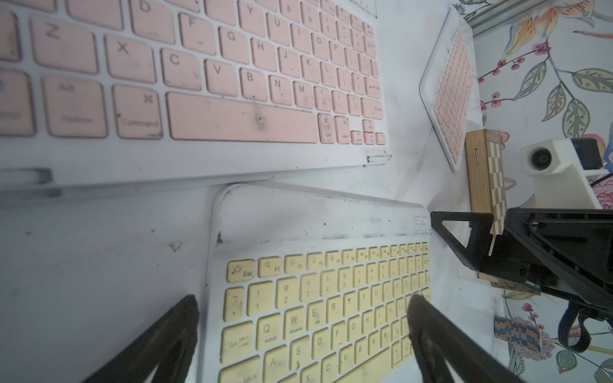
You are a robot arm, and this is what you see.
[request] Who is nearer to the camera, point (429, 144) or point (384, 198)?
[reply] It's point (384, 198).
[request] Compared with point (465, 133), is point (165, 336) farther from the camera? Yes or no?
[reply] no
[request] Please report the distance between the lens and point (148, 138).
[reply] Looks like 8.0 cm.
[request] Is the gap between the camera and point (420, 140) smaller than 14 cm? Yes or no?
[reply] no
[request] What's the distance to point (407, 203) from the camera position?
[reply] It's roughly 23.1 cm from the lens.
